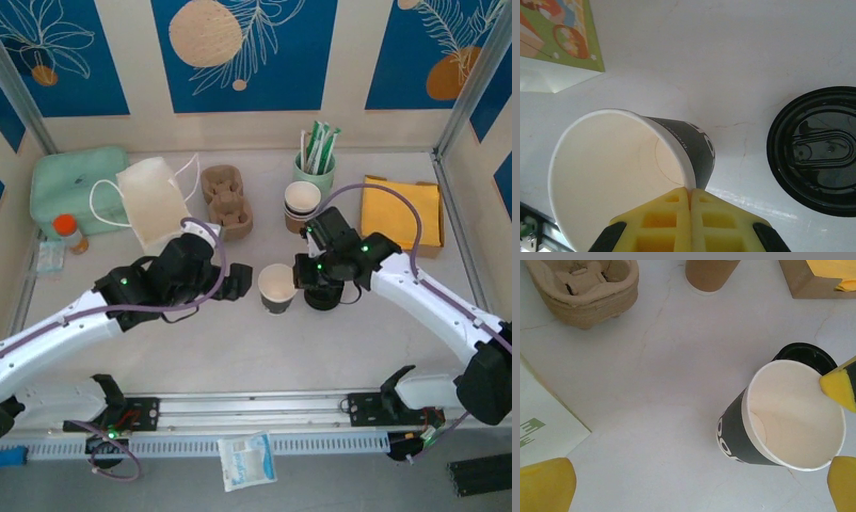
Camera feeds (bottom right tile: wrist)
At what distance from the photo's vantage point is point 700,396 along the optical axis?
1.123 ft

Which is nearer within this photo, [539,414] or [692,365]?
[539,414]

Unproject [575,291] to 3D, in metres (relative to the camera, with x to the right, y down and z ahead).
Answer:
(-0.132, -0.110, 0.296)

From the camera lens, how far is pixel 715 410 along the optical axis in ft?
1.116

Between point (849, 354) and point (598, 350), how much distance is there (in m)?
0.407

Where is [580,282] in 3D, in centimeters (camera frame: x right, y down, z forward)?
(-12.9, -12.5, 30.5)

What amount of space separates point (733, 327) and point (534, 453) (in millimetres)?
302

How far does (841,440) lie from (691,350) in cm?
22.3

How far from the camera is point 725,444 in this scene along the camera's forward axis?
0.260 meters

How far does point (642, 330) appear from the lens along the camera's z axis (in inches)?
13.97

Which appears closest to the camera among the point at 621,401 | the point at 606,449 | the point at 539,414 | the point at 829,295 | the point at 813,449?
the point at 539,414

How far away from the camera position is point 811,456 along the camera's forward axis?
0.205 meters

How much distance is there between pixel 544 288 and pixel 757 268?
0.350 meters

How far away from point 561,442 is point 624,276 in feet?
0.626

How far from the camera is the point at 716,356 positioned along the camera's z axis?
0.367 m

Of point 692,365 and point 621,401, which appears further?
point 692,365

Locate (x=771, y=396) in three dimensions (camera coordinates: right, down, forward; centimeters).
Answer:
(8.3, 1.0, 24.9)

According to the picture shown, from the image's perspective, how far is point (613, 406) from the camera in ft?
1.029

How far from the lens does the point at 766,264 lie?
453mm

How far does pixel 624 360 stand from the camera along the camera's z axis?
335mm

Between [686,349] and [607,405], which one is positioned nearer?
[607,405]

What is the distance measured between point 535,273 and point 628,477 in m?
0.234

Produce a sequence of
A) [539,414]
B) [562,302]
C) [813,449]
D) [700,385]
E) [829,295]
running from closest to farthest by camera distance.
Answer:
[539,414] < [813,449] < [562,302] < [700,385] < [829,295]
